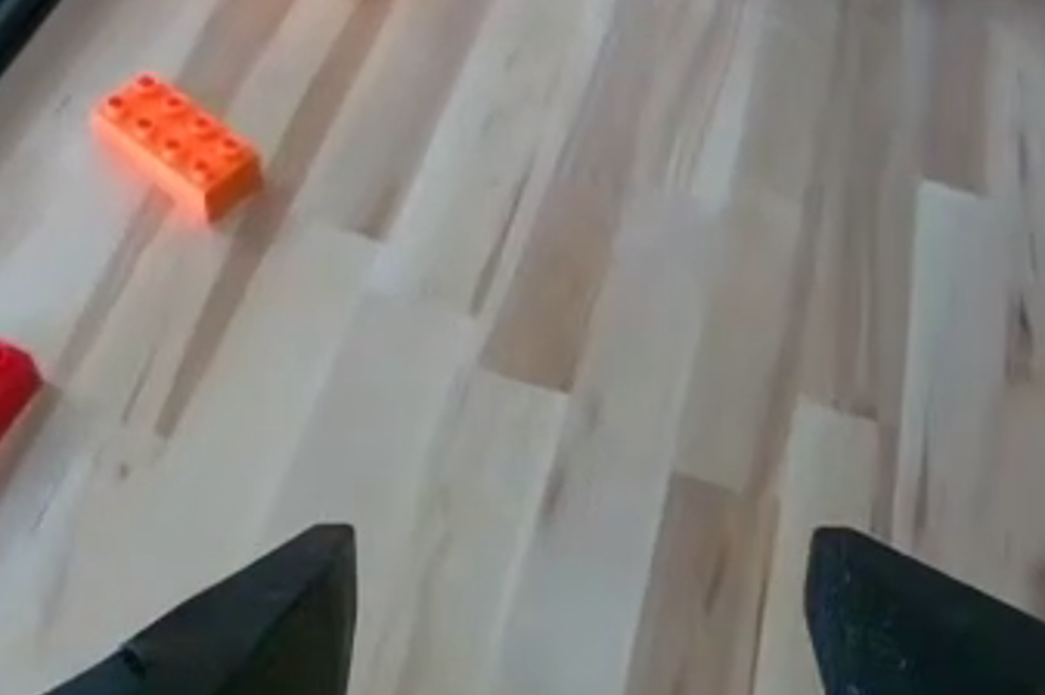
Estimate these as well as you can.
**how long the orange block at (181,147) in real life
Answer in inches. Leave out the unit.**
2.6

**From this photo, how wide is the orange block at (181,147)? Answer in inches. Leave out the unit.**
1.4

